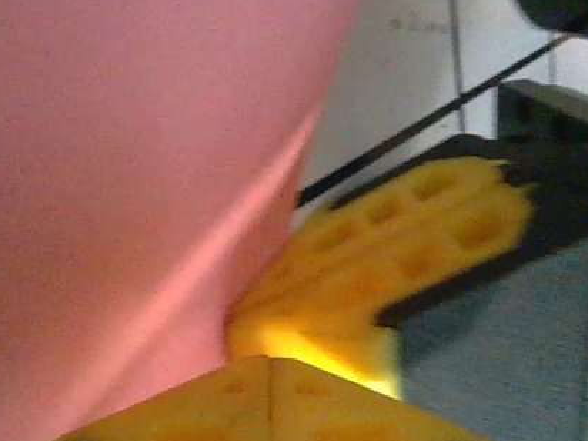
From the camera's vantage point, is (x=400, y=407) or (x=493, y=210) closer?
(x=400, y=407)

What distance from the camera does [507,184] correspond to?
110mm

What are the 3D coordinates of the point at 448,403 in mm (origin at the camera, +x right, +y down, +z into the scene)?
(26, 31, 100)

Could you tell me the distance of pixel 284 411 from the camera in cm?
7.4

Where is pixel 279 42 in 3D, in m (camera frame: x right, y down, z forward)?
(-0.003, -0.039, 0.120)

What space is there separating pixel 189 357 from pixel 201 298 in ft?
0.038

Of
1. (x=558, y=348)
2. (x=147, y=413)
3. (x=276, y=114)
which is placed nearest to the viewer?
(x=147, y=413)

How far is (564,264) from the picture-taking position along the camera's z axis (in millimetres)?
92

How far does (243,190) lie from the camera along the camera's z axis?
0.385 ft

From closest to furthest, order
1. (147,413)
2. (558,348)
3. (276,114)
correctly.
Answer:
(147,413), (558,348), (276,114)

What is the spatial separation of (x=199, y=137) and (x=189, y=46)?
0.017m

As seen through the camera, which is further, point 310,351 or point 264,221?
point 264,221

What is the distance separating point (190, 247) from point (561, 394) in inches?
2.79

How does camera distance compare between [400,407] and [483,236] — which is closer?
[400,407]

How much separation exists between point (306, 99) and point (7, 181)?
2.78 inches

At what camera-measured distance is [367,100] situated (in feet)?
0.488

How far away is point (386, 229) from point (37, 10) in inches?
2.95

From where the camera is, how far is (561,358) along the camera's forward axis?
3.91 inches

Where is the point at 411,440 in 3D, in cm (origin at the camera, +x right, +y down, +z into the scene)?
(1.4, 2.6, 6.9)

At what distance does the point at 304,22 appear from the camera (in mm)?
125

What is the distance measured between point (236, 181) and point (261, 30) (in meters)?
0.032

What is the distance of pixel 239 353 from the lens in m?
0.116

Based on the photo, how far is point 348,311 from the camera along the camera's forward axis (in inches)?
3.95
